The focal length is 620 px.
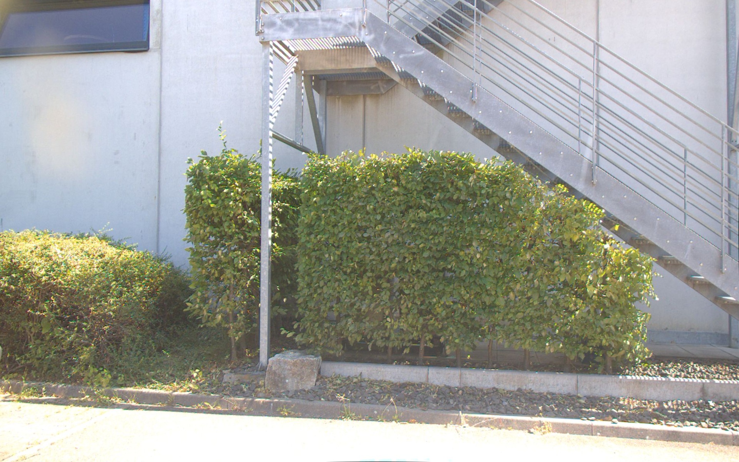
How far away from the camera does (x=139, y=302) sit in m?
6.12

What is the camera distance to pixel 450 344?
18.5 feet

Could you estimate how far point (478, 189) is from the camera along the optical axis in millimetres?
5379

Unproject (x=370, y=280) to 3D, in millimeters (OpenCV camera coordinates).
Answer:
(-50, 457, 5599)

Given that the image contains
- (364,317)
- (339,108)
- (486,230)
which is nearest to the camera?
(486,230)

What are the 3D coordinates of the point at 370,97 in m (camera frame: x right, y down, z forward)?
(-0.06, -1.59, 7.96)

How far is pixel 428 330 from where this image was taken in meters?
5.68

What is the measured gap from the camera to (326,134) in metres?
7.94

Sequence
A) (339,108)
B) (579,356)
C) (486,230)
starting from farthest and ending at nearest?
1. (339,108)
2. (579,356)
3. (486,230)

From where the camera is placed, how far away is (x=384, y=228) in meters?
5.54

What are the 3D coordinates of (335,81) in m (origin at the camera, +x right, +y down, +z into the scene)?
(-0.51, -1.78, 7.96)

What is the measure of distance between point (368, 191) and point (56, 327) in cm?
327

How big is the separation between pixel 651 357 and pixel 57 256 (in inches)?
234

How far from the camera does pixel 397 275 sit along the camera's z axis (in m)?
5.59

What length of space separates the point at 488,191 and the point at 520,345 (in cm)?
132

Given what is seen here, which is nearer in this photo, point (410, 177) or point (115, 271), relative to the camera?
point (410, 177)

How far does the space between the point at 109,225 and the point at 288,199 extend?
3.47 metres

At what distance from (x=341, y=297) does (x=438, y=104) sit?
7.49 ft

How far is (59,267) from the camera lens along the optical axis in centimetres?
597

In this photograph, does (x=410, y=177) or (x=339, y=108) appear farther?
(x=339, y=108)

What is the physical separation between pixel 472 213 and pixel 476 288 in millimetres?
632

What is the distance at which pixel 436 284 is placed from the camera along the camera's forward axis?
551 cm

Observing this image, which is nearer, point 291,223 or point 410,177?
point 410,177
